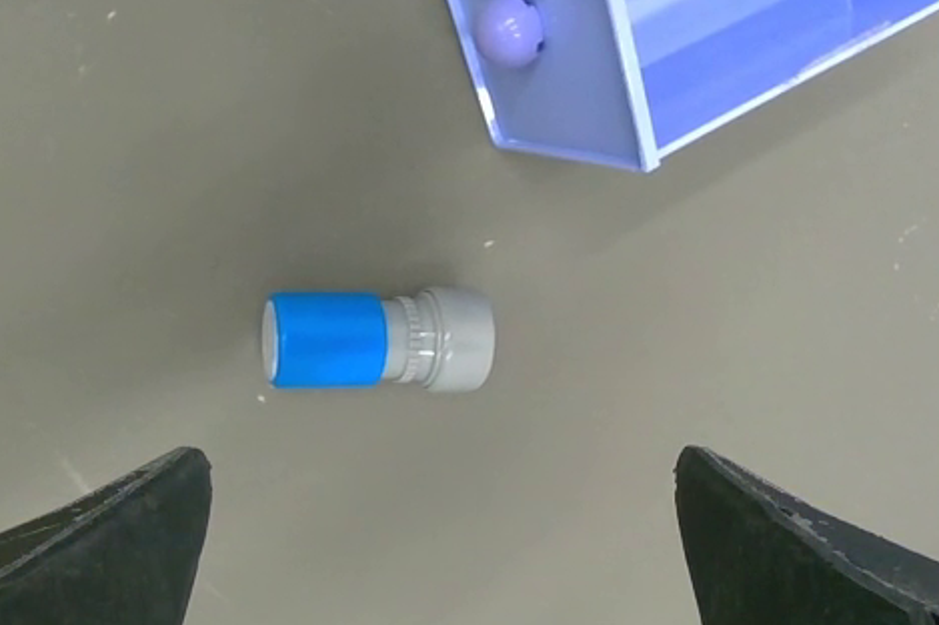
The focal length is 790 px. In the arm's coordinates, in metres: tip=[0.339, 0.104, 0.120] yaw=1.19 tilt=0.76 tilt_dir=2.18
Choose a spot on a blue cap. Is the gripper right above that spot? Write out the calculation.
Blue cap: at (325, 337)
Where the gripper would land: (312, 371)
Offset right in the picture: about 0.005 m
Offset up in the picture: about 0.009 m
Picture right, in the arm's axes = (cos(yaw), sin(yaw)) = (cos(1.19), sin(1.19)) = (0.372, 0.928)
Picture up, in the arm's axes = (-sin(yaw), cos(yaw)) = (-0.928, 0.372)
Move = offset right * picture right + offset up * picture up = 0.005 * (0.372, 0.928) + 0.009 * (-0.928, 0.372) = (-0.006, 0.008) m
Target = tip + move = (0.339, 0.104) + (-0.006, 0.008) = (0.333, 0.112) m
Distance to move = sqrt((-0.006)^2 + 0.008^2) = 0.010 m
Lined up (within 0.02 m)? 0.010 < 0.02, so yes
